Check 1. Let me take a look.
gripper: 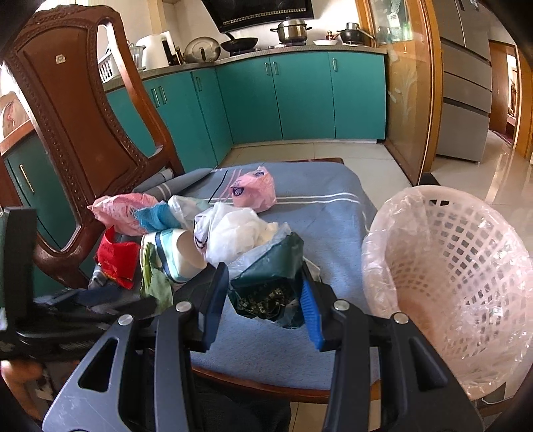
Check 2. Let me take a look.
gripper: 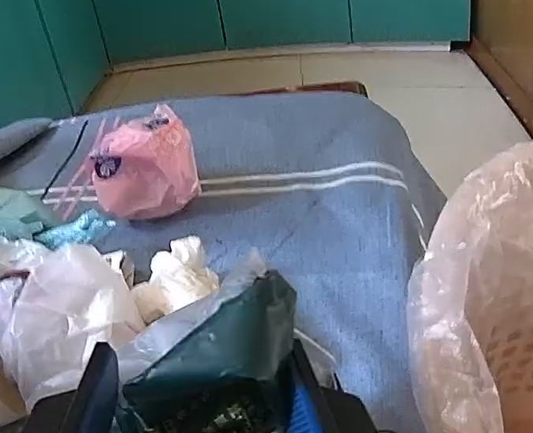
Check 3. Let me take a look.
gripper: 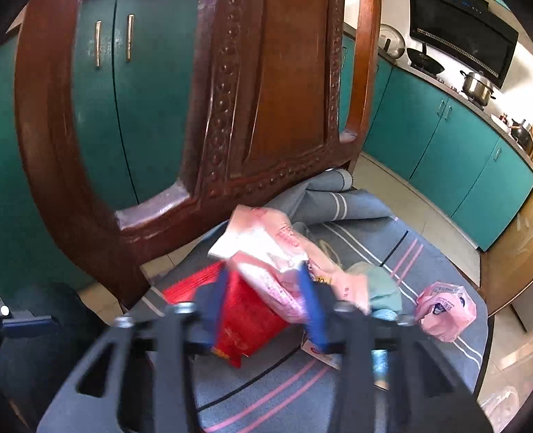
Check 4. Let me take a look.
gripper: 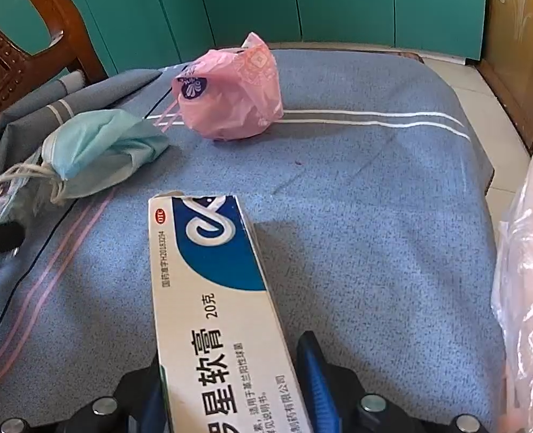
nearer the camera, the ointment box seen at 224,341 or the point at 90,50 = the ointment box seen at 224,341
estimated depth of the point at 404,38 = 124 cm
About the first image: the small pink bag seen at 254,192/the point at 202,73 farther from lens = the point at 202,73
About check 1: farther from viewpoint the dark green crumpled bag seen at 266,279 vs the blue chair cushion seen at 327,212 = the blue chair cushion
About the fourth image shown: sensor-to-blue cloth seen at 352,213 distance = 16 cm
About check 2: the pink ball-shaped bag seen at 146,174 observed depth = 28 cm
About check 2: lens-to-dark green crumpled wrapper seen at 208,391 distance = 10 cm
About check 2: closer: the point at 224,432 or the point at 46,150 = the point at 224,432
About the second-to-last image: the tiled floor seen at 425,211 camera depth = 114 cm
